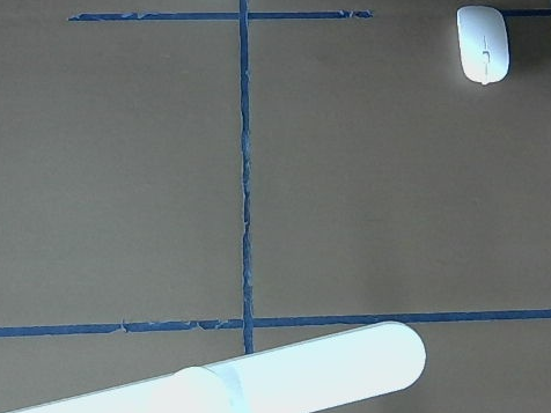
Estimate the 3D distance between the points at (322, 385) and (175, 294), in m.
0.404
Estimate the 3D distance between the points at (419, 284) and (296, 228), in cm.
14.7
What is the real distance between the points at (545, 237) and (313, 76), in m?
0.331
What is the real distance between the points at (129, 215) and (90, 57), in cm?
21.9
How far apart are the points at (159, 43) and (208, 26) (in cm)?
6.6
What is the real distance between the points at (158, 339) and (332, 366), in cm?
38.5
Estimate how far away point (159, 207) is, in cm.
88.4
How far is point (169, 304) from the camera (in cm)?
84.0
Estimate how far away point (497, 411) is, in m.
0.810
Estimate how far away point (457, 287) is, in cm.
85.9
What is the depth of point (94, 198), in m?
0.886
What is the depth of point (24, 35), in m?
0.971
